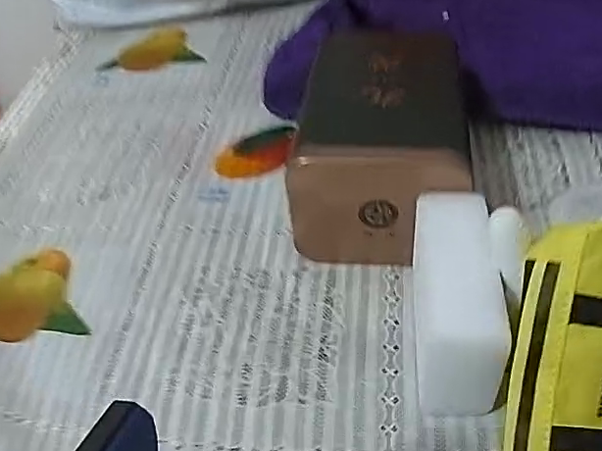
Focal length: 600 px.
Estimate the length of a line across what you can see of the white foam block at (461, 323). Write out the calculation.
Real span: about 8.7 cm
Edges: (461, 193), (461, 414)
Span in pixels = 414 - 193 = 221 px
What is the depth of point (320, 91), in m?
0.283
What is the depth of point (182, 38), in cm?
44.4
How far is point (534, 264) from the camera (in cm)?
20.9
